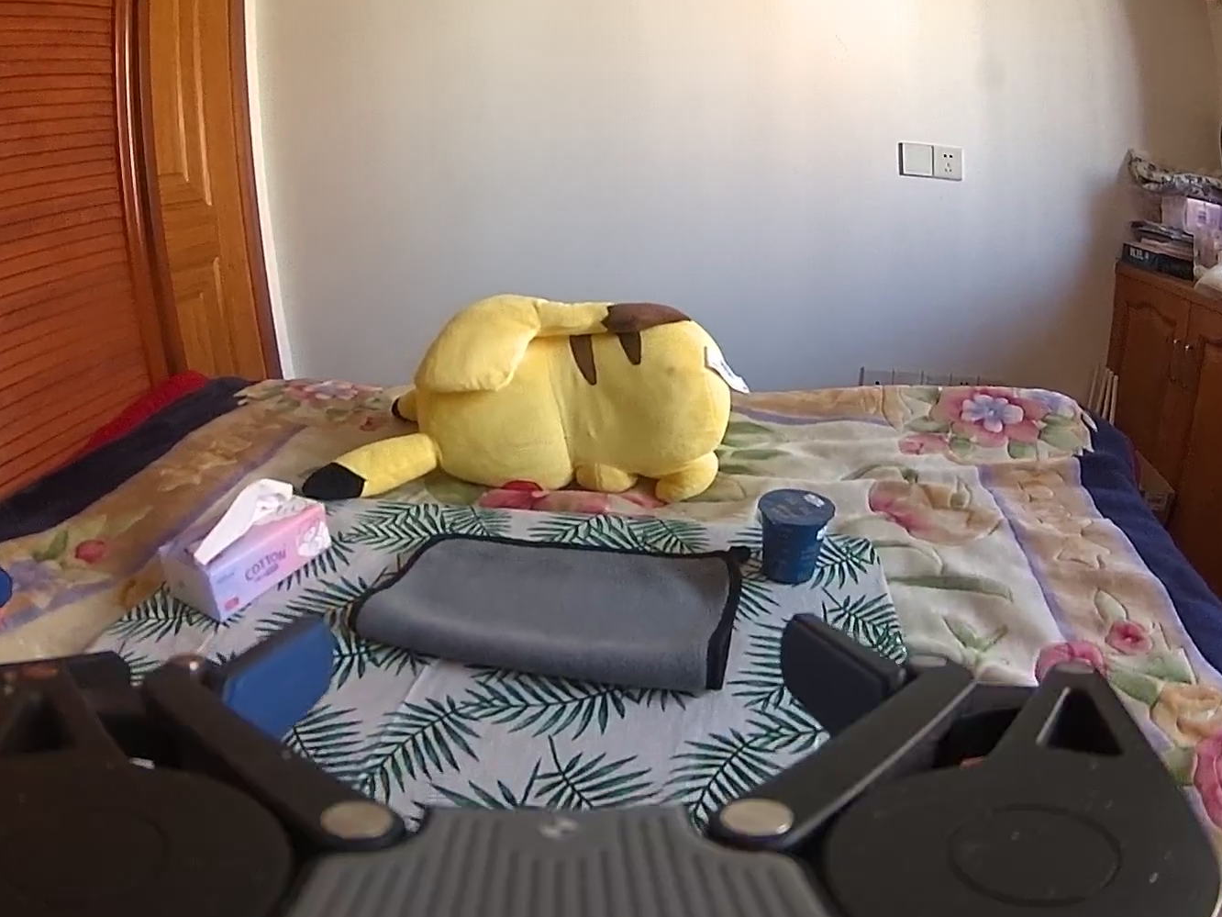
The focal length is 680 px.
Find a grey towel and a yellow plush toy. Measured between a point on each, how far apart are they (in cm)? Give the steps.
Grey towel: pixel (630, 619), depth: about 52.4 cm
Yellow plush toy: pixel (600, 395), depth: about 78.9 cm
Gap in the image plane: about 20.2 cm
Depth gap = 78.9 - 52.4 = 26.5 cm
Straight-line distance = sqrt(gap in the image plane^2 + depth gap^2) = sqrt(20.2^2 + 26.5^2) = 33.3 cm
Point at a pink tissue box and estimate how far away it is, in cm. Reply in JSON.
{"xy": [294, 536], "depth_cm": 62.0}
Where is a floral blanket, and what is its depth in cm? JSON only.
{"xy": [1007, 573], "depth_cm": 57.5}
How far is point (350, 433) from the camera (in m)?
1.014
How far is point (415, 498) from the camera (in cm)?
80.0
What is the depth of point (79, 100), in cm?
74.5
